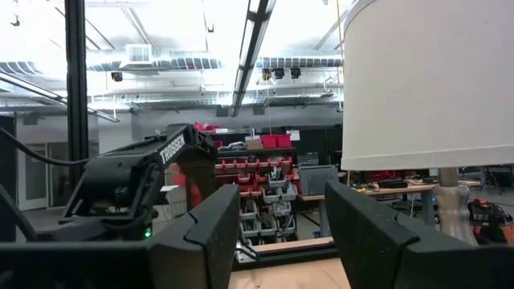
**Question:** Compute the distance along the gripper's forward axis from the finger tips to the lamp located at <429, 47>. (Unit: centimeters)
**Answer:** 16.3 cm.

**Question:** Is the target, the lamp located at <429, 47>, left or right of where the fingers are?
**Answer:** Right.

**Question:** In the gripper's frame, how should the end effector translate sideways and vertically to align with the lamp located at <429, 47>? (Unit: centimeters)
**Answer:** 15.0 cm to the right, then 5.8 cm up.

